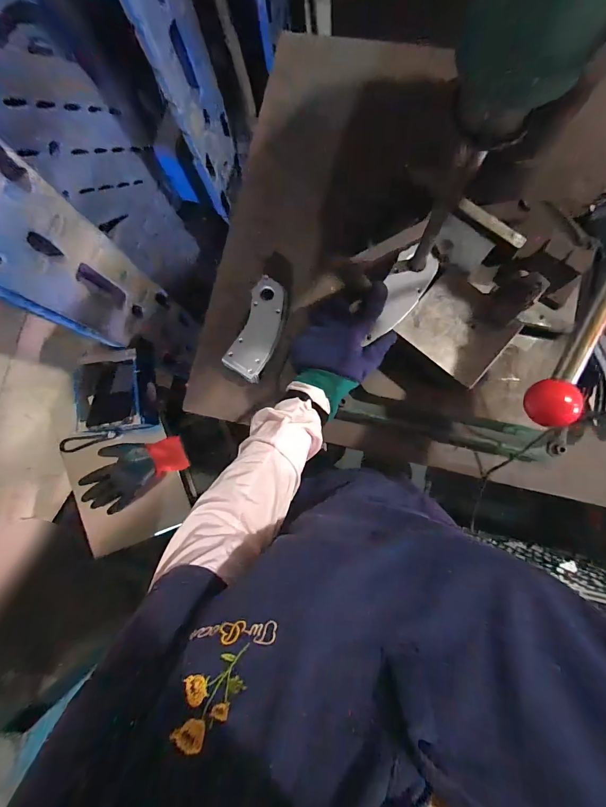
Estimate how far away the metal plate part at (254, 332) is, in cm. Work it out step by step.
Endpoints: (279, 283), (239, 375)
Real span ~ 17.3 cm
Apparent span = sqrt((279 - 239)**2 + (375 - 283)**2) = 100 px
Focal length ~ 360 px
Depth = focal length * real span / apparent span = 360 * 17.3 / 100 = 62.3 cm
